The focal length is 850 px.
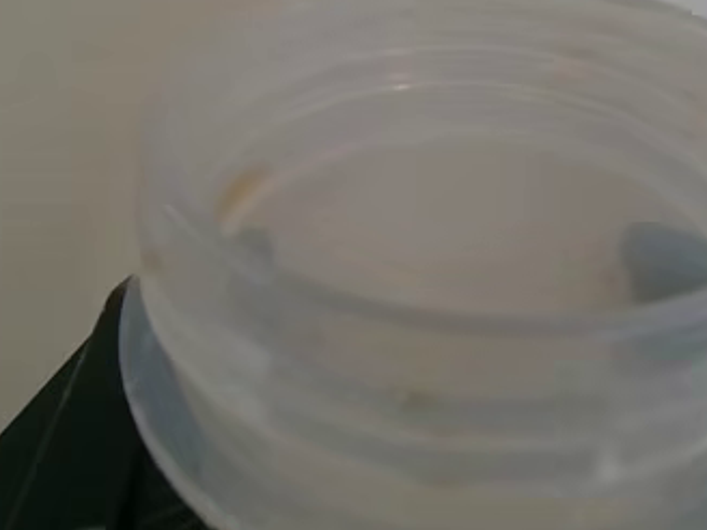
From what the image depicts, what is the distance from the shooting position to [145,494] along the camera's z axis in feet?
0.21

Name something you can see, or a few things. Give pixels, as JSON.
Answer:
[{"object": "clear threaded-neck container", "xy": [492, 296]}]

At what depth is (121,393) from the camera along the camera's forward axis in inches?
2.76

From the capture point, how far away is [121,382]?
71 millimetres

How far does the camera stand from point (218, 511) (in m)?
0.07

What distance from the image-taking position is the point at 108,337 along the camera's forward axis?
7.6cm

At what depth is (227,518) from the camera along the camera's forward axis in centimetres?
7.1

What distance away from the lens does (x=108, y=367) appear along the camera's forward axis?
73 millimetres
